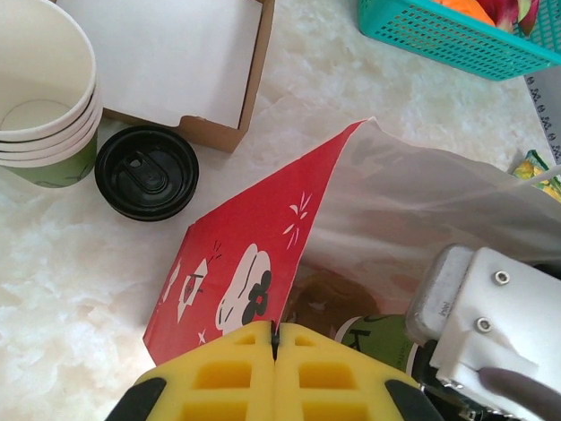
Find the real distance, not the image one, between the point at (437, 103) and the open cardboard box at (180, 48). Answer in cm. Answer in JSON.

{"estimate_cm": 37.6}

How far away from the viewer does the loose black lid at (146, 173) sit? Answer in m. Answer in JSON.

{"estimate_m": 0.330}

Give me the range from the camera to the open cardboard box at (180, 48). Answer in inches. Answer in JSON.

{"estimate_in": 14.9}

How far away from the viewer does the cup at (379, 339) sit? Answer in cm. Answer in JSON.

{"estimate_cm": 23.2}

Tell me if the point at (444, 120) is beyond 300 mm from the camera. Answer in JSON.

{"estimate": true}

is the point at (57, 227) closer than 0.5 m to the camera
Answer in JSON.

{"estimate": true}

